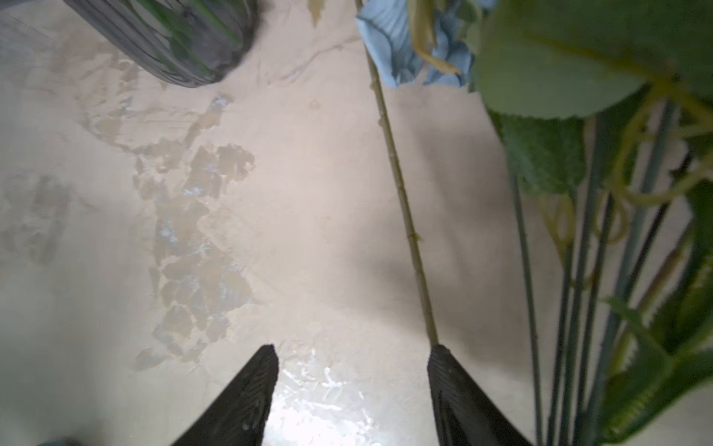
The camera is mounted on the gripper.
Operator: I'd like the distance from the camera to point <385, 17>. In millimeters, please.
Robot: 103 millimeters
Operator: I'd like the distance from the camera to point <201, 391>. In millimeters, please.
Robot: 167 millimeters
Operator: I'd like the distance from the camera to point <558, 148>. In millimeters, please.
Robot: 70 millimeters
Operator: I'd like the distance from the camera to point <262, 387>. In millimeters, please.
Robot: 82 millimeters
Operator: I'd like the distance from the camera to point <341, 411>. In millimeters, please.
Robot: 137 millimeters
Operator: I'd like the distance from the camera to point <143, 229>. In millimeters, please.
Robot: 206 millimeters
